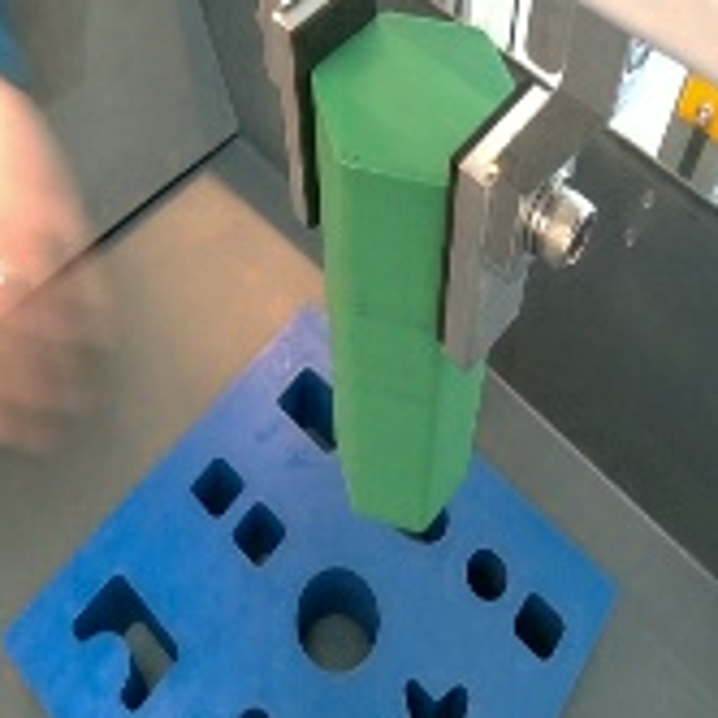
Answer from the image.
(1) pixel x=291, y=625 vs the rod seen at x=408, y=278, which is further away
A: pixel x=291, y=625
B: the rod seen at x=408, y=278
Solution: A
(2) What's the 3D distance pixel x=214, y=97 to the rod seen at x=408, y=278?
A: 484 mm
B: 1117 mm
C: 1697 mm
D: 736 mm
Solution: A
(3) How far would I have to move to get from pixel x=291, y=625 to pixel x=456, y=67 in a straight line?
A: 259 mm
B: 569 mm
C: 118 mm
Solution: A
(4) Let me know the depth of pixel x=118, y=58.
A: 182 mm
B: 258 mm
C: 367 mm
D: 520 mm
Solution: D
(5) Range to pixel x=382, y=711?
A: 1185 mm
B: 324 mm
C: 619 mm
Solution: B
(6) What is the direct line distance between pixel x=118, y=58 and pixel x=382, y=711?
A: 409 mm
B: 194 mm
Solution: A
